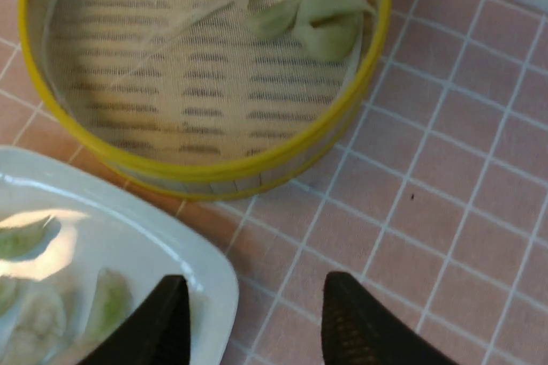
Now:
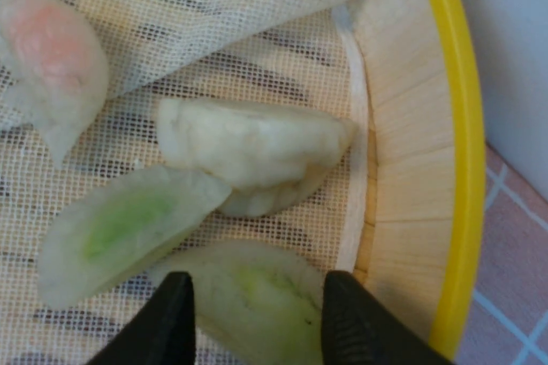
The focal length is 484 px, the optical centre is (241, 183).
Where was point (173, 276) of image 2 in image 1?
on the gripper
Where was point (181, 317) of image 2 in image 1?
on the gripper
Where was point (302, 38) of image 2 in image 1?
out of view
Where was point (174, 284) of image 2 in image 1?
on the gripper
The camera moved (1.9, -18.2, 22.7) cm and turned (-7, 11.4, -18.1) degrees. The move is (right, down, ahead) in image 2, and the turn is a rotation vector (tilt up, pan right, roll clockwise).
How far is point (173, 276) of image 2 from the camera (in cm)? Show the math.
Match in image 1: it moves with the camera, so can't triangulate
Depth ≈ 11.3 cm
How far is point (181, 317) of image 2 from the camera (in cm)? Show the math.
Match in image 1: it moves with the camera, so can't triangulate
Depth ≈ 9.8 cm
